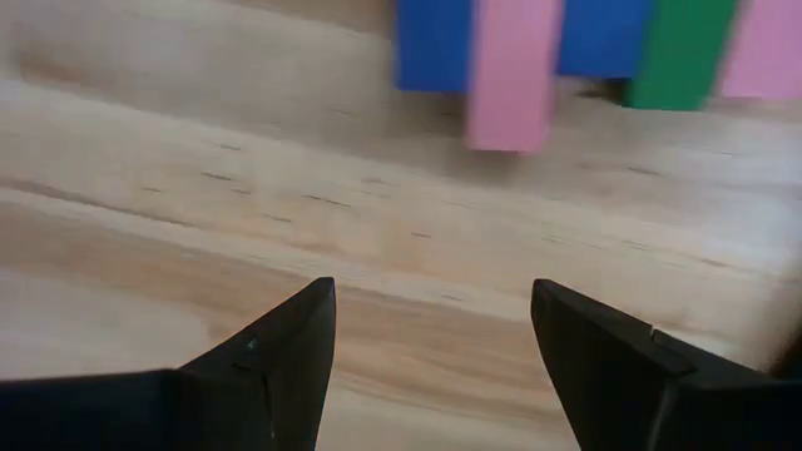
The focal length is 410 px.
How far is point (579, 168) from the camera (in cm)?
15.3
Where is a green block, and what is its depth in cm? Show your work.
Pixel: (689, 26)
Edges: (645, 41), (717, 64)
Span in pixels = √((717 − 645)² + (64 − 41)²) = 76 px
Actual span ≈ 2.4 cm
Distance from the camera = focal length × actual span ÷ span in pixels = 410 × 2.4 ÷ 76 = 12.9 cm
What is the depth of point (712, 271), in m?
0.167
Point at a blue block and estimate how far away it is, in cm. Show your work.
Pixel: (432, 25)
Edges: (395, 44), (469, 46)
Span in pixels = √((469 − 395)² + (46 − 44)²) = 74 px
Actual span ≈ 2.4 cm
Distance from the camera = focal length × actual span ÷ span in pixels = 410 × 2.4 ÷ 74 = 13.3 cm
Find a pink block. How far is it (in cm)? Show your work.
Pixel: (516, 33)
Edges: (473, 72), (553, 77)
Span in pixels = √((553 − 473)² + (77 − 72)²) = 80 px
Actual span ≈ 2.6 cm
Distance from the camera = focal length × actual span ÷ span in pixels = 410 × 2.6 ÷ 80 = 13.3 cm
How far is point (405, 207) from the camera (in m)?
0.165
